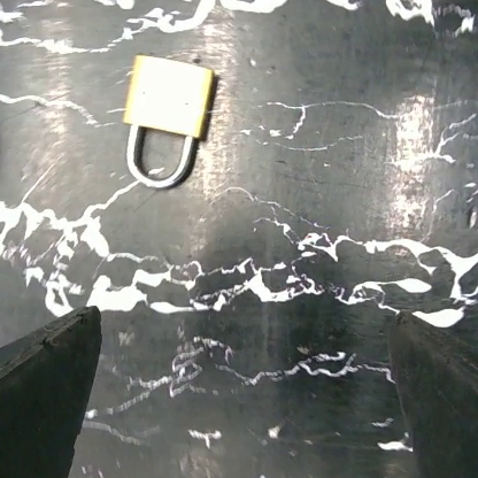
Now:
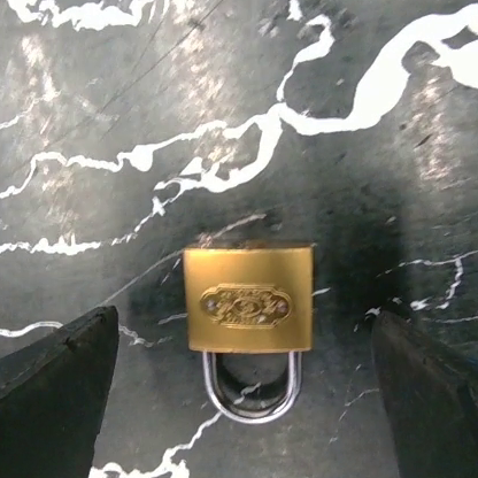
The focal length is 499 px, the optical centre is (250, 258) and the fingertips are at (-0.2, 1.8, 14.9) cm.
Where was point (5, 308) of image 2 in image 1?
[9, 80]
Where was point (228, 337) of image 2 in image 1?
[149, 114]
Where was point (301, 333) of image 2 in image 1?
[196, 125]
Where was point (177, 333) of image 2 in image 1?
[117, 120]
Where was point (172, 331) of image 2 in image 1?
[115, 118]
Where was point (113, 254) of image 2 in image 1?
[90, 59]
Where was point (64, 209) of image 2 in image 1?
[68, 22]
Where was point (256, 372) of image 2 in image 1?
[164, 153]
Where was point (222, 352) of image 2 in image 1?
[145, 127]
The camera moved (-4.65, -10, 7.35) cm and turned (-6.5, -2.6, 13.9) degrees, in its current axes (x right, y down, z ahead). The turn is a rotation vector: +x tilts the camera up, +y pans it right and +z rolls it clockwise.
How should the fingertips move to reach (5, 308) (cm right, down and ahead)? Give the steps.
Match in image 1: (9, 80)
Lens distortion: small
Corrected for the turn = (9, 80) rotated by (6.5, 2.6, -13.9) degrees = (-16, 82)
Shift in y = 82 - 308 = -226 px
Pixels from centre = 82 - 258 = -176 px
Depth = (focal length * move down - pixels from centre * move ahead) / shift = (499 * (-10) - (-176) * 7.35) / (-226) = (-4990 - (-1293.6)) / (-226) = -3696.4 / (-226) = 16.4 cm
Right of the camera = (x - centre x) * depth / focal length = (5 - 250) * 16.4 / 499 = -8.1 cm
Down from the camera = (y - centre y) * depth / focal length = (308 - 258) * 16.4 / 499 = 1.6 cm
Offset = (right, down, depth) - fingertips = (-8.1, 1.6, 16.4) - (-0.2, 1.8, 14.9) = (-7.9, -0.2, 1.5) cm
Between the fingers? no
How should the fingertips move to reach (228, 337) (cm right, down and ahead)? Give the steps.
Match in image 1: (149, 114)
Lens distortion: small
Corrected for the turn = (149, 114) rotated by (6.5, 2.6, -13.9) degrees = (130, 80)
Shift in y = 80 - 337 = -257 px
Pixels from centre = 80 - 258 = -178 px
Depth = (focal length * move down - pixels from centre * move ahead) / shift = (499 * (-10) - (-178) * 7.35) / (-257) = (-4990 - (-1308.3)) / (-257) = -3681.7 / (-257) = 14.3 cm
Right of the camera = (x - centre x) * depth / focal length = (228 - 250) * 14.3 / 499 = -0.6 cm
Down from the camera = (y - centre y) * depth / focal length = (337 - 258) * 14.3 / 499 = 2.3 cm
Offset = (right, down, depth) - fingertips = (-0.6, 2.3, 14.3) - (-0.2, 1.8, 14.9) = (-0.4, 0.5, -0.6) cm
Between the fingers? yes
